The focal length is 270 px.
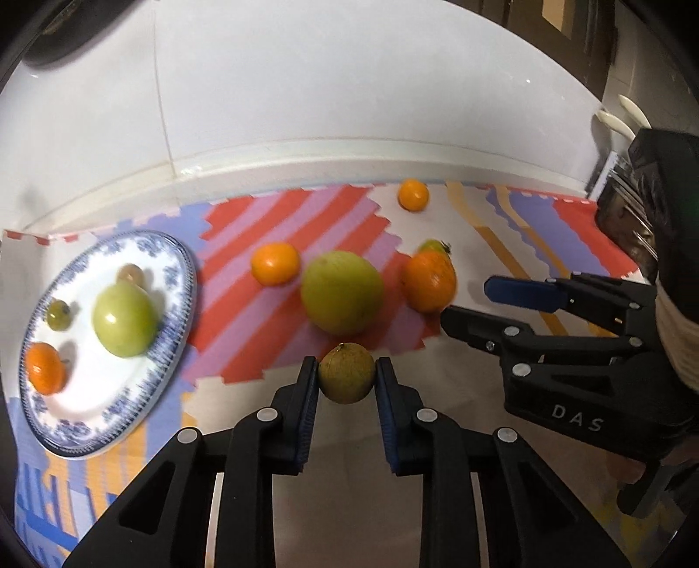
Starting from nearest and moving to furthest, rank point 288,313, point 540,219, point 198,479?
point 198,479 → point 288,313 → point 540,219

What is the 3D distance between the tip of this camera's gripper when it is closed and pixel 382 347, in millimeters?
43

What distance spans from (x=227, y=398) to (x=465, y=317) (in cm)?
13.9

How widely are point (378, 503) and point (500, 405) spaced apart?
0.318 feet

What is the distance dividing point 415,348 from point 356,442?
7.1 centimetres

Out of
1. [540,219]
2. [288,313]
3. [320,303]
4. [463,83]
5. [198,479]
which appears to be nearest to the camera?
[198,479]

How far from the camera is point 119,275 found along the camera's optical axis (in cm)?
15.2

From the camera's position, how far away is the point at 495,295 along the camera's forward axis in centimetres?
16.2

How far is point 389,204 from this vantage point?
27.2cm

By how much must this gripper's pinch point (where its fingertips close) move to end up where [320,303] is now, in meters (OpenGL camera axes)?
(-0.013, 0.031, -0.013)

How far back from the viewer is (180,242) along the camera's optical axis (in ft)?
0.702

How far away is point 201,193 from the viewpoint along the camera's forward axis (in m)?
0.232

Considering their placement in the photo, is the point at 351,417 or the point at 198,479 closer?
the point at 198,479

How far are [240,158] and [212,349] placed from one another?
19.0 centimetres

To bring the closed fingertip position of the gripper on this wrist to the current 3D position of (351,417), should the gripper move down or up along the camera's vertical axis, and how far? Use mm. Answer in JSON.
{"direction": "down", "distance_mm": 31}

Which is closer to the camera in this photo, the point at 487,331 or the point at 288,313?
the point at 487,331

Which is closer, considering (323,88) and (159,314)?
(159,314)

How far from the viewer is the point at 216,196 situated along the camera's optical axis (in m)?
0.240

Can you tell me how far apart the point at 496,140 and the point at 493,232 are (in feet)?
0.463

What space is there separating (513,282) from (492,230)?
0.152 metres

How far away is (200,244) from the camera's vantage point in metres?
0.216

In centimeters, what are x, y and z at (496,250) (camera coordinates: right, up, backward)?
(15.6, 4.9, -24.5)

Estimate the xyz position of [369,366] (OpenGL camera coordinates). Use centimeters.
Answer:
(1.0, -2.9, -10.9)

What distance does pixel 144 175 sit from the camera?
7.97 inches

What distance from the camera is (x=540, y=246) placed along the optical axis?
0.867 ft

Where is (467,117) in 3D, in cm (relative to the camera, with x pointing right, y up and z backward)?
(14.4, 21.5, -24.4)

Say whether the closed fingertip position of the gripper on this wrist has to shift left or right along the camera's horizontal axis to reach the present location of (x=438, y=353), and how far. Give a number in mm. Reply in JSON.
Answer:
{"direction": "right", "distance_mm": 60}
